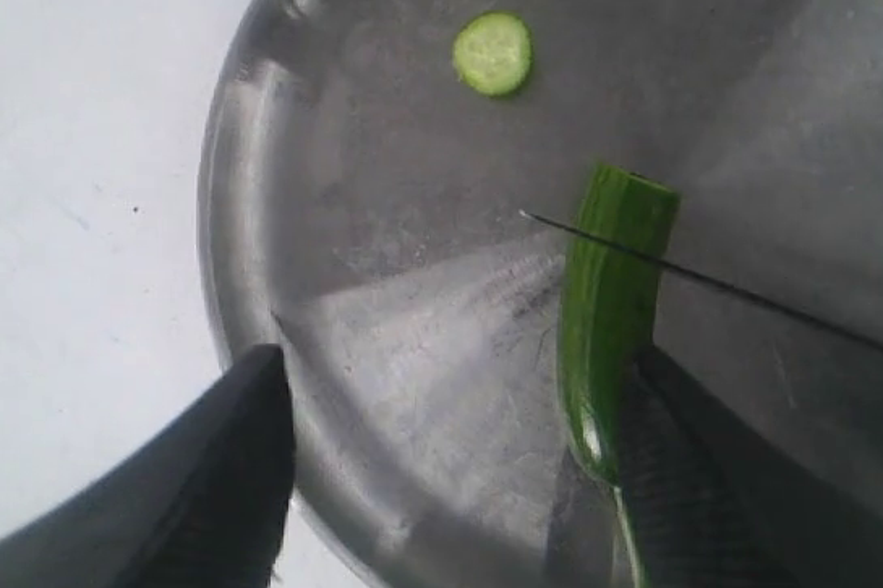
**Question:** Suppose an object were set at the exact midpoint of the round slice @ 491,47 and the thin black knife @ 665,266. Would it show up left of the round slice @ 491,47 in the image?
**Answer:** no

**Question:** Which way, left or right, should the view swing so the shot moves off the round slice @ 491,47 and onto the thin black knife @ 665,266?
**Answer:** right

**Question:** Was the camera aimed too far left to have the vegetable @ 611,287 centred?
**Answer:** yes

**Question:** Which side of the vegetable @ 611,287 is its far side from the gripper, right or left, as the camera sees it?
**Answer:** right

